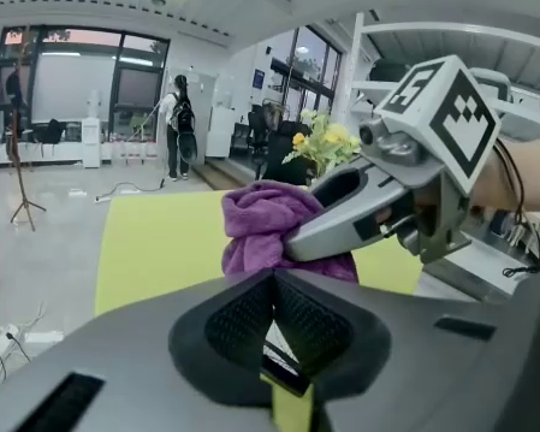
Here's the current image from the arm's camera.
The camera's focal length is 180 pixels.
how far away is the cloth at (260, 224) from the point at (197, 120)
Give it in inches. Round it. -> 143 in
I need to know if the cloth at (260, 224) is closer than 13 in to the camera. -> yep
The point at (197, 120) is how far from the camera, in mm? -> 2991 mm
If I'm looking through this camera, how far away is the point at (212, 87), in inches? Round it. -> 112 in
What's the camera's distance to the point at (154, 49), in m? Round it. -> 2.26 m
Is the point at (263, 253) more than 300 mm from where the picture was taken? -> nope
